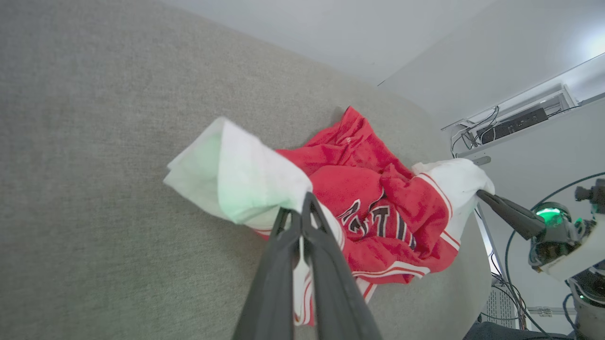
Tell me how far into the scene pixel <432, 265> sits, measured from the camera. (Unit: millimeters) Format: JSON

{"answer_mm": 270}

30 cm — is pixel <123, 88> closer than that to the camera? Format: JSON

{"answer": true}

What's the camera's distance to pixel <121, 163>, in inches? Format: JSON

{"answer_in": 6}

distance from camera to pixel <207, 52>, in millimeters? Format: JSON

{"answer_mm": 244}

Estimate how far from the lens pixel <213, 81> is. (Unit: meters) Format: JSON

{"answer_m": 0.23}

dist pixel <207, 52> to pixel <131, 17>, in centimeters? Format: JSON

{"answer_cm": 7}

